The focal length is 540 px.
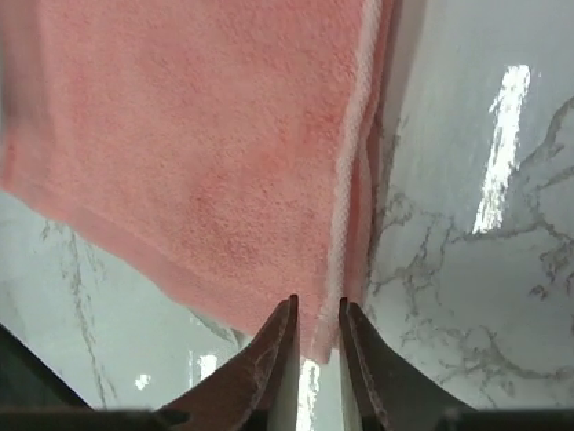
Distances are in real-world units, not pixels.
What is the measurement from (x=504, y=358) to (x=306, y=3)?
0.111 meters

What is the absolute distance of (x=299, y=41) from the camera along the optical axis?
0.157 meters

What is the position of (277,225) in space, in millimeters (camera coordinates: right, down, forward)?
(-3, 3, 173)

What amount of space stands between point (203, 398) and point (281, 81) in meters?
0.107

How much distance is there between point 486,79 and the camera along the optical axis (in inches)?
5.04

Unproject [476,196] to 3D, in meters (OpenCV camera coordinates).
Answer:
(0.048, -0.005, 0.134)

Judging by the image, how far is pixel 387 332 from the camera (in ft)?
0.529

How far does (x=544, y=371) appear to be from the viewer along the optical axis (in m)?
0.129

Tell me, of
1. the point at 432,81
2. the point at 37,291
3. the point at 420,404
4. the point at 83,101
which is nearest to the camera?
the point at 420,404

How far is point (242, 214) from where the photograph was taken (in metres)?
0.183

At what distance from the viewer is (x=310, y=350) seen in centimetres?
17.1

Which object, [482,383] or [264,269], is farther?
[264,269]

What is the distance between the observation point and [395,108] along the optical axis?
14.6 centimetres

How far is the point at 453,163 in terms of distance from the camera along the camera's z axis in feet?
0.451

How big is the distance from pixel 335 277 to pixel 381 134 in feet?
0.145

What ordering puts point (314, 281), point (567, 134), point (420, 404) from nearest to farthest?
point (420, 404), point (567, 134), point (314, 281)

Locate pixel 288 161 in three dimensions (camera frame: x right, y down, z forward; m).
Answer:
(0.001, -0.016, 0.167)

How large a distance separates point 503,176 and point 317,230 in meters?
0.057

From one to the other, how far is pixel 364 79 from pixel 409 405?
0.093 m

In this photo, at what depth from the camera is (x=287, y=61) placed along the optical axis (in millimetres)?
162

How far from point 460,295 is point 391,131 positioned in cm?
4.9

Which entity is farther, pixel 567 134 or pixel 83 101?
pixel 83 101
